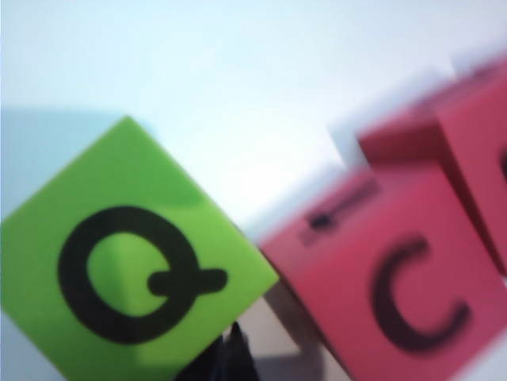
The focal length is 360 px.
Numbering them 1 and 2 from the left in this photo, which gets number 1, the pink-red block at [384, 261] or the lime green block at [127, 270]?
the lime green block
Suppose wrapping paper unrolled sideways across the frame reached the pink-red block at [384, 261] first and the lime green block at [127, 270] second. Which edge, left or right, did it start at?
right
